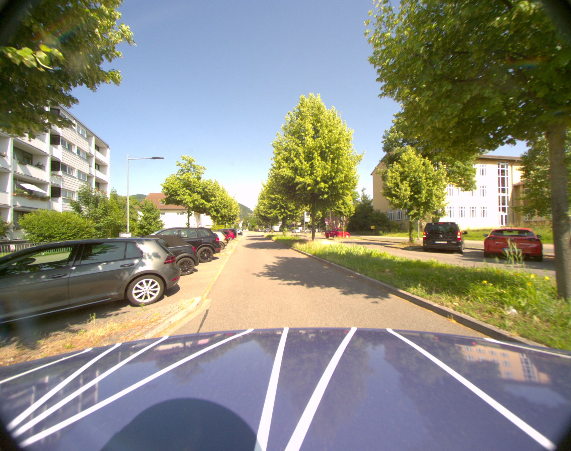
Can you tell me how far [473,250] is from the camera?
13.2 m

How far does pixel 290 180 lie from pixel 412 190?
32.1 feet

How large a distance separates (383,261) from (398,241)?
49.4ft

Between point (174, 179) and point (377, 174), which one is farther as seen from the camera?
point (377, 174)

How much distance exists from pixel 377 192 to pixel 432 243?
32.6 meters

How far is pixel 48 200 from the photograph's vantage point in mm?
18459

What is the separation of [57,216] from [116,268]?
1585cm

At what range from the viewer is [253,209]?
109ft

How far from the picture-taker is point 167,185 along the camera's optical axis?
1069 cm

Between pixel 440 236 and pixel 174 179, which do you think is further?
pixel 174 179

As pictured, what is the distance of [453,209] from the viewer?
32.7 metres

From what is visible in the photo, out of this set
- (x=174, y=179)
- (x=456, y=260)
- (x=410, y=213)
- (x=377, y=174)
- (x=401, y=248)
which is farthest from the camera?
(x=377, y=174)

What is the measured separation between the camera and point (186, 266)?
22.5 ft

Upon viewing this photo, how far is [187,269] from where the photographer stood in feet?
22.4

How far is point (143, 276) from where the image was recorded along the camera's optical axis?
4.11 m

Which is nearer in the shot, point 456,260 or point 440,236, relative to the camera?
point 456,260

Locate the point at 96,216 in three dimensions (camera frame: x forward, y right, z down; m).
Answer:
(17.35, -16.45, -0.96)

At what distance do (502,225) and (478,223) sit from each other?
201 inches

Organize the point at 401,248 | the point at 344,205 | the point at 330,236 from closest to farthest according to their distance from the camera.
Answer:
1. the point at 401,248
2. the point at 344,205
3. the point at 330,236

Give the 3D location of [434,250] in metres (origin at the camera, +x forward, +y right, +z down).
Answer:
(11.78, 8.67, 1.36)

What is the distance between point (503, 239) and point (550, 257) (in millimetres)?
3790

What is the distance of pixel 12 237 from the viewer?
1519 cm

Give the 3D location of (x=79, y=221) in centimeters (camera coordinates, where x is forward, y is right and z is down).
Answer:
(1466, -1512, -44)
